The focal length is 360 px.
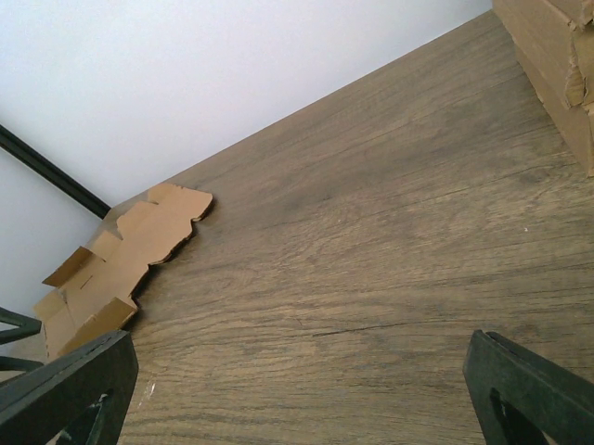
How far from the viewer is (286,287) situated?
33.6 cm

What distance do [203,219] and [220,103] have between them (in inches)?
9.35

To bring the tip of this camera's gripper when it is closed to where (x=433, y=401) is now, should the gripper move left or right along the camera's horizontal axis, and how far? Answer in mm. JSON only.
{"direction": "right", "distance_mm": 77}

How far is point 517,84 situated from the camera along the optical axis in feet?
1.066

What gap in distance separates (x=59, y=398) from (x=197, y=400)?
27.6 cm

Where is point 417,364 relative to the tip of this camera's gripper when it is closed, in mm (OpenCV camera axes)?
(73, 53, 126)

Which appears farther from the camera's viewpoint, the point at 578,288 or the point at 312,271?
the point at 312,271

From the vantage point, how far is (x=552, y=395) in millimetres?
64

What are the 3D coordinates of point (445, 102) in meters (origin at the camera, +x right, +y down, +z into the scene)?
(0.156, -0.124, 0.372)

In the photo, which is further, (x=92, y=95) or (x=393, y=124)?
(x=92, y=95)

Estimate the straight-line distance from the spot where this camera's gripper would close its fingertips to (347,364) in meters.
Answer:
0.170

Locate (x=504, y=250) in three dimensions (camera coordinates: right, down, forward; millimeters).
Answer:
(136, 18, 234)

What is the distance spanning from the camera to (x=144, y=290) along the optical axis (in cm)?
50.6

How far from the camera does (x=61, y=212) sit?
86.8 centimetres

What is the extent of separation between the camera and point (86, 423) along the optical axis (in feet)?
0.262

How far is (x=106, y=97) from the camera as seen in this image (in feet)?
2.257

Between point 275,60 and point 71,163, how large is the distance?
0.576 meters

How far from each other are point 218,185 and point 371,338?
1.342 ft

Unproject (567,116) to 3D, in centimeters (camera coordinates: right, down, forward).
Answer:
(17.8, -7.0, 23.5)

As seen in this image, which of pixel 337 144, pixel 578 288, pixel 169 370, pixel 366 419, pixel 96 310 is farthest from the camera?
pixel 96 310

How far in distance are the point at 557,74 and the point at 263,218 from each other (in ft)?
1.018

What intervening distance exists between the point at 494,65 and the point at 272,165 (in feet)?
0.957

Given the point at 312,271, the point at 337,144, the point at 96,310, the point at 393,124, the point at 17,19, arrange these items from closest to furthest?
the point at 312,271, the point at 393,124, the point at 337,144, the point at 96,310, the point at 17,19

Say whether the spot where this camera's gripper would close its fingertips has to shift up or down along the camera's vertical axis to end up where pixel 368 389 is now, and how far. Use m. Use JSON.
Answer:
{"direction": "down", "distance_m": 0.072}

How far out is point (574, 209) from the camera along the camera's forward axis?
0.224m

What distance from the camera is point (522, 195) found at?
0.251 m

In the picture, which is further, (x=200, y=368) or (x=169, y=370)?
(x=169, y=370)
